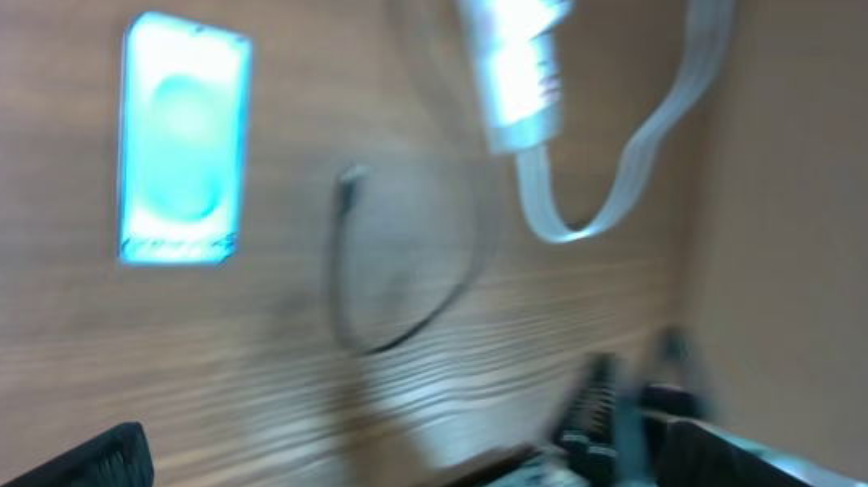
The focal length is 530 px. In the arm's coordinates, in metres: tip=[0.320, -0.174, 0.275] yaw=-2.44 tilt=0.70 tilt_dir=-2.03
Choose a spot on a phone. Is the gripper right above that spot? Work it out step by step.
Phone: at (182, 139)
Going straight down, the gripper lands at: (117, 242)
Gap right in the image ≈ 0.042 m
Gap up in the image ≈ 0.062 m
Image right, in the arm's axes = (cos(yaw), sin(yaw)) = (cos(-2.44), sin(-2.44)) = (-0.764, -0.645)
Image up, in the arm's axes = (-sin(yaw), cos(yaw)) = (0.645, -0.764)
Move = gap right × image right + gap up × image up = 0.042 × (-0.764, -0.645) + 0.062 × (0.645, -0.764) = (0.008, -0.074) m
Target = tip + move = (0.320, -0.174) + (0.008, -0.074) = (0.328, -0.248) m
Distance to move = √(0.008² + (-0.074)²) = 0.074 m
Lined up (within 0.02 m)? 0.074 ≥ 0.02, so no
